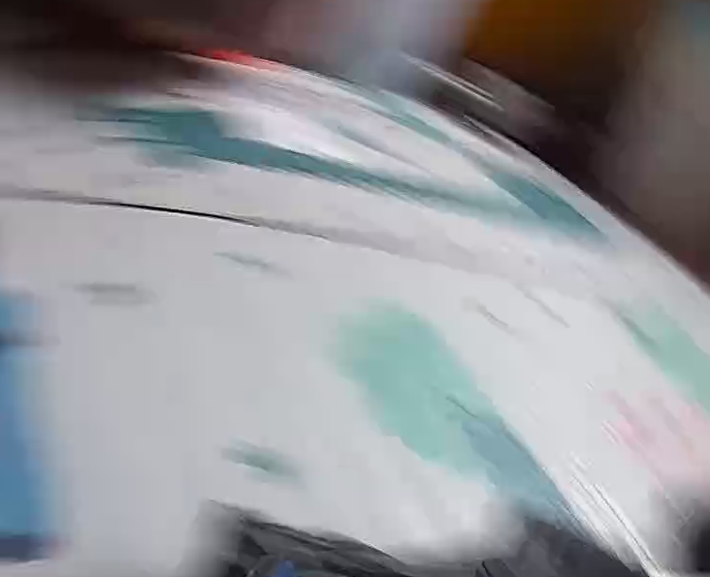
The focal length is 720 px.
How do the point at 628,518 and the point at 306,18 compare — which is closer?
the point at 628,518

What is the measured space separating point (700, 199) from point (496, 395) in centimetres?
112.8

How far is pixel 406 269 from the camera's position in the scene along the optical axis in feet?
1.93

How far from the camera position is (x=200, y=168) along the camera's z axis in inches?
24.10

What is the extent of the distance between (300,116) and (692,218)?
0.90 meters

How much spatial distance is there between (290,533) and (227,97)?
68.4cm

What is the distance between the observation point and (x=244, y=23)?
2.167 feet

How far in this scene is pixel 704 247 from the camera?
1396 mm

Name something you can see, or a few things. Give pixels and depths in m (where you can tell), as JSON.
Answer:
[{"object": "black-and-white striped garment", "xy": [355, 571]}, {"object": "play mat", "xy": [210, 366], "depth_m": 0.370}]

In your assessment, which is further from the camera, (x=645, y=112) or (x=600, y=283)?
(x=645, y=112)

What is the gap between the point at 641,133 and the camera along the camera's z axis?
1.46m

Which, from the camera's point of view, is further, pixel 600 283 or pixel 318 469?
pixel 600 283

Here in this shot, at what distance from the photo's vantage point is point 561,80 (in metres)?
1.81

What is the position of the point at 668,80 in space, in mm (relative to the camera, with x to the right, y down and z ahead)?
(648, -464, 1389)

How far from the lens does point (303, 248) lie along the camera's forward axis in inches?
21.38

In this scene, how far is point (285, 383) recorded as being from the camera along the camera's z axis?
380 millimetres

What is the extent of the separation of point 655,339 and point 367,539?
49.3cm

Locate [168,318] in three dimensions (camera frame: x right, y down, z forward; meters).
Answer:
(-0.104, 0.015, 0.393)
